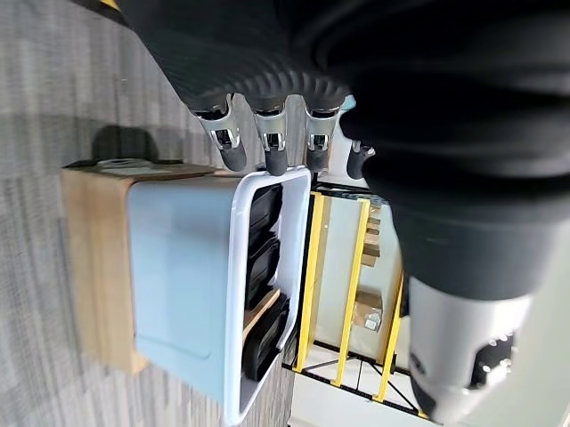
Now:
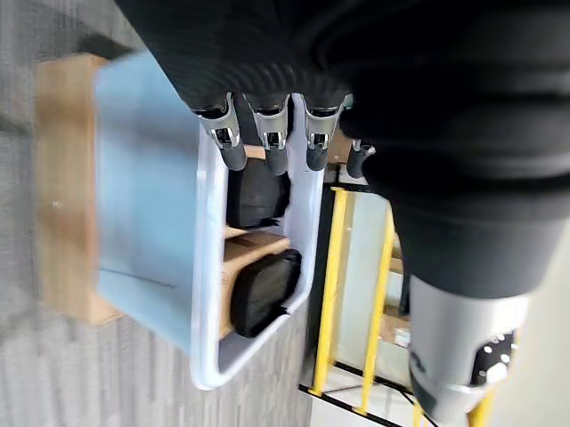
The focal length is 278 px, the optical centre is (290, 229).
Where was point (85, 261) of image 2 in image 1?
[124, 330]
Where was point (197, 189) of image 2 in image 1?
[226, 297]
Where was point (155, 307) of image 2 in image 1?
[190, 367]
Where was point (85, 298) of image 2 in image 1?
[125, 356]
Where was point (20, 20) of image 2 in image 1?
[44, 135]
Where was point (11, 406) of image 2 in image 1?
out of view
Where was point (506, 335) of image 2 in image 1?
on the gripper
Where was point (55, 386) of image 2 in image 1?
[95, 416]
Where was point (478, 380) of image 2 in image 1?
on the gripper
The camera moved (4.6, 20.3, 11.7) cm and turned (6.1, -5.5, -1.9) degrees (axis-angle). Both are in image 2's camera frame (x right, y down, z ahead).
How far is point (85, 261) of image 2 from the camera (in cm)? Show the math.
In image 1: (124, 330)
Lens distortion: small
With the camera's turn undone = (124, 330) rotated by (-6.1, 5.5, 1.9) degrees = (149, 353)
Disparity in y = 353 - 261 = 92 px
Pixels from centre = 353 - 229 = 124 px
Depth = (focal length · move down - pixels from centre · move ahead) / disparity = (278 · 20.3 - 124 · 11.7) / 92 = (5643.4 - 1450.8) / 92 = 4192.6 / 92 = 45.6 cm
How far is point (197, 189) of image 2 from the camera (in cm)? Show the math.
In image 1: (226, 297)
Lens distortion: small
With the camera's turn undone = (226, 297) rotated by (-6.1, 5.5, 1.9) degrees = (249, 326)
Disparity in y = 326 - 189 = 137 px
Pixels from centre = 326 - 229 = 97 px
Depth = (focal length · move down - pixels from centre · move ahead) / disparity = (278 · 20.3 - 97 · 11.7) / 137 = (5643.4 - 1134.9) / 137 = 4508.5 / 137 = 32.9 cm
